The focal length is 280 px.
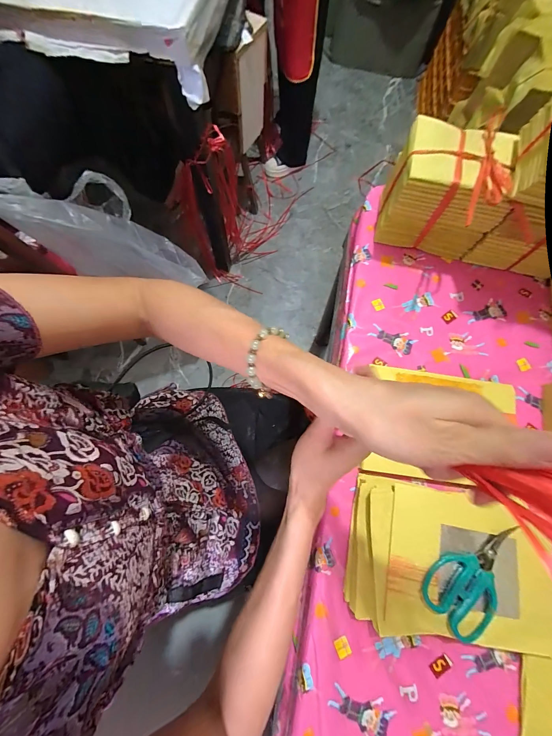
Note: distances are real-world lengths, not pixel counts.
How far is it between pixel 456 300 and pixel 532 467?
1.445ft

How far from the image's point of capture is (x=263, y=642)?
0.254 meters

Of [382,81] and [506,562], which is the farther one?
[382,81]

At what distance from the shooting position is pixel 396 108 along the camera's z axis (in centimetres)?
167.5

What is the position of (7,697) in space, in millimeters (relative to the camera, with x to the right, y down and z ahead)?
(-140, 172, 148)

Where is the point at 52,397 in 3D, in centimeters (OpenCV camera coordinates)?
(-19.9, 2.6, 25.2)

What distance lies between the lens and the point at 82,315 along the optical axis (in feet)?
0.768

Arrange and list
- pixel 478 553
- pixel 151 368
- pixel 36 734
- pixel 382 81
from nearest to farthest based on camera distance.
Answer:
pixel 36 734
pixel 478 553
pixel 151 368
pixel 382 81

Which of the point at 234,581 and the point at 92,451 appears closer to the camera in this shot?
the point at 92,451

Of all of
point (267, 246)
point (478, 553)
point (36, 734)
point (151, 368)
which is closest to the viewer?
point (36, 734)

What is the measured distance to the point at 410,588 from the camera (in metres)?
0.359

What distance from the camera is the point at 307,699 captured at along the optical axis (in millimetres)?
348

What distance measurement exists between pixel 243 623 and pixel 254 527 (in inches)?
10.54

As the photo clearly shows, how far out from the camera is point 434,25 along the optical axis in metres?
1.392

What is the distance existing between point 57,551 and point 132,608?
89 millimetres

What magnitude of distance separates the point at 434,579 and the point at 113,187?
3.831 feet

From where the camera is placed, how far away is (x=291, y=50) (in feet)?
3.549

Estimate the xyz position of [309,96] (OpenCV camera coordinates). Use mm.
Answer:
(147, -1185, 1232)

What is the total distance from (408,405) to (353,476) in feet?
0.974

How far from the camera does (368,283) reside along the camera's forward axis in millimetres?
502

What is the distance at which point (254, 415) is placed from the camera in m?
0.630

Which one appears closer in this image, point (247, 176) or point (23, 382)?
point (23, 382)

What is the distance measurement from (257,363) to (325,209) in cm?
148.3
